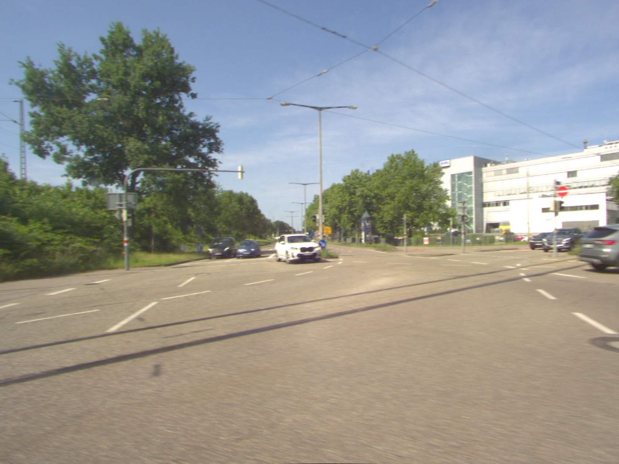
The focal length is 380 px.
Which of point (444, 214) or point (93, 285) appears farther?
point (444, 214)

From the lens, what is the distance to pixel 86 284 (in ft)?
46.4

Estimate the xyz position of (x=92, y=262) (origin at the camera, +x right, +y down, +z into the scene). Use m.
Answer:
(-12.52, 1.69, 22.62)

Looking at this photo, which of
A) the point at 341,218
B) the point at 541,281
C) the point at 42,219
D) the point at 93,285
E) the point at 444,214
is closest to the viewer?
the point at 541,281

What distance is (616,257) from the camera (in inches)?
469

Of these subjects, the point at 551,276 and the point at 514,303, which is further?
the point at 551,276

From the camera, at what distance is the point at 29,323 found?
24.0 feet

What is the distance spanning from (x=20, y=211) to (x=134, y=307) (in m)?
23.5

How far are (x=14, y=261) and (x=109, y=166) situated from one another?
829 inches

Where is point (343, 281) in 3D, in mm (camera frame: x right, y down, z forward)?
(1121, 1552, 12306)

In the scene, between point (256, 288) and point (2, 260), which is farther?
point (2, 260)

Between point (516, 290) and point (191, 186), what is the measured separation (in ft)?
113

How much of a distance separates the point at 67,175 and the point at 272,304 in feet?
128

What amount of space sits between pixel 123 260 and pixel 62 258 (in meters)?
5.06

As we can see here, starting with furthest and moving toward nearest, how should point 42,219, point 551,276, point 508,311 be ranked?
point 42,219 → point 551,276 → point 508,311

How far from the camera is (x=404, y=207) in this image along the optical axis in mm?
62557

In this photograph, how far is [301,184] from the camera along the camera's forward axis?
62.0 metres

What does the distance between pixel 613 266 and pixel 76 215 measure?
101ft

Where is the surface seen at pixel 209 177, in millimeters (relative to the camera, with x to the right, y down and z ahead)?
(-10946, -5740, 42643)

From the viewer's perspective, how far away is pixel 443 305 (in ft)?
25.4

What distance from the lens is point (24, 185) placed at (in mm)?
30972

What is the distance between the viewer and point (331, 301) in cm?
862

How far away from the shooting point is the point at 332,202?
79.4 metres
